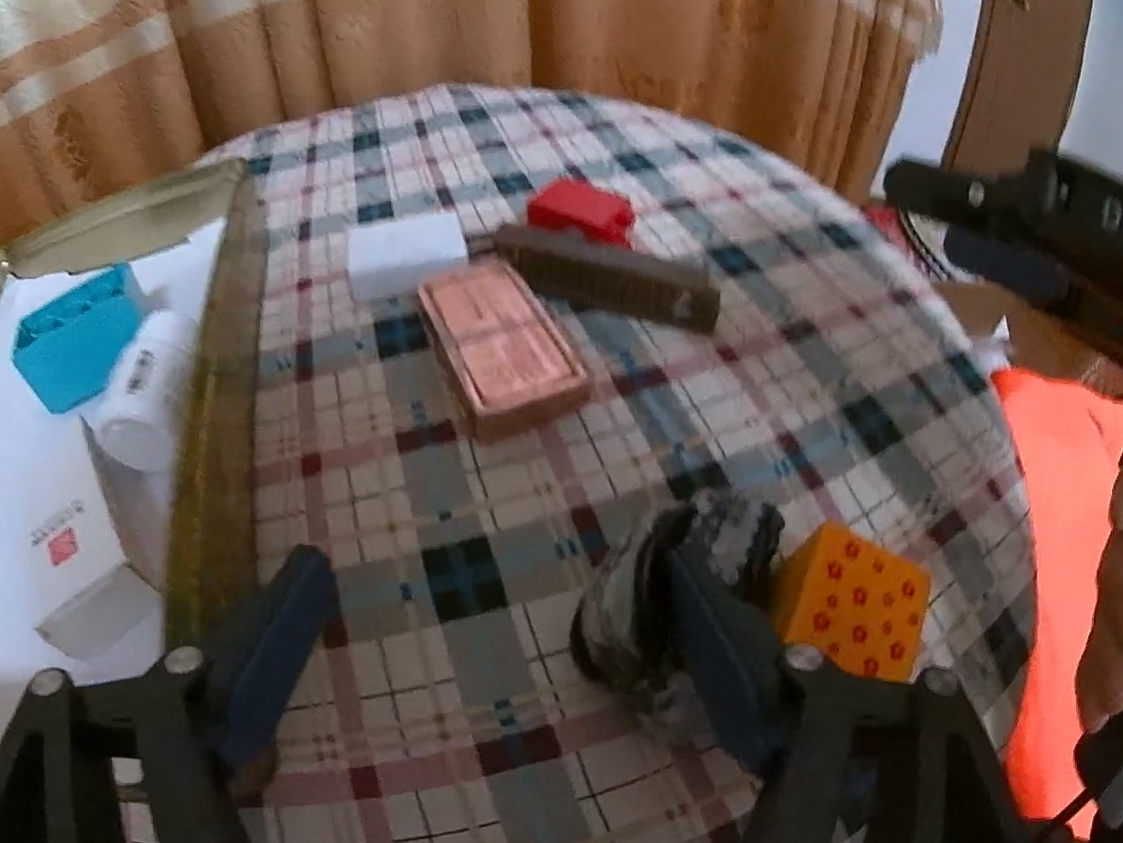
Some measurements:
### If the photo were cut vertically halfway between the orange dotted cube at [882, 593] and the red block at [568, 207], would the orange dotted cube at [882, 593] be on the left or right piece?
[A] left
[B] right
[B]

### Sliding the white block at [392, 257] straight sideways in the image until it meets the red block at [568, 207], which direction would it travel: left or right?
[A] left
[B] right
[B]

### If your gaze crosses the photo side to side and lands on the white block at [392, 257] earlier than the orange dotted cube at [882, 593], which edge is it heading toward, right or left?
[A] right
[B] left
[A]

